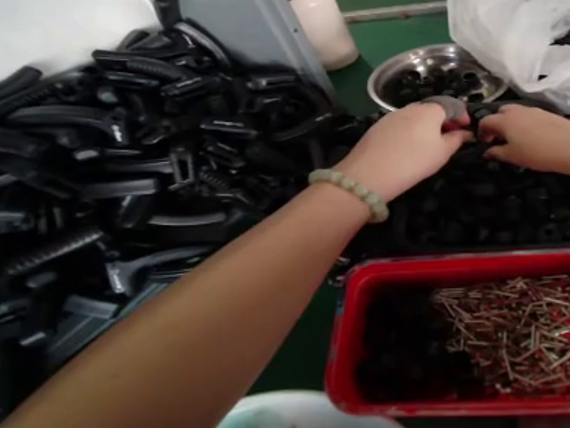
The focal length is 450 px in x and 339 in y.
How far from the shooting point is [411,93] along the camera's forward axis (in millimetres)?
584

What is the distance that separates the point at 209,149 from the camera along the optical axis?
0.453 m

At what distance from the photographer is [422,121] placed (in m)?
0.319

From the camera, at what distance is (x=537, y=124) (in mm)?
319

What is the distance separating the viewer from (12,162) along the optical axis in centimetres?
48.2

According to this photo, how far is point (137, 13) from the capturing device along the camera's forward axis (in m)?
0.544

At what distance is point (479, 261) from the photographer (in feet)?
1.147

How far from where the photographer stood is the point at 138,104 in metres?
0.486

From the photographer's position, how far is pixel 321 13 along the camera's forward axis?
1.918 feet
